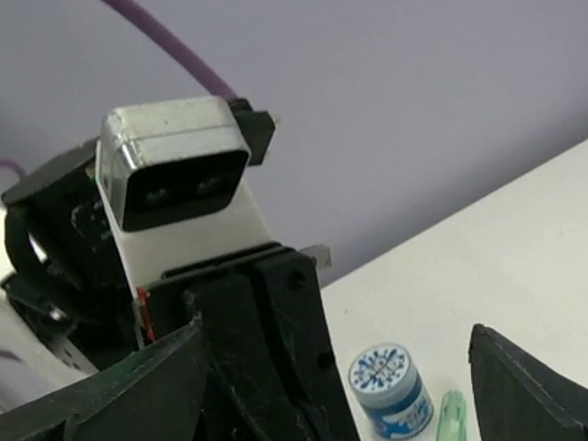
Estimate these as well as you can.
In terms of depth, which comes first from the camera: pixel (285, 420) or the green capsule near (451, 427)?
Pixel (285, 420).
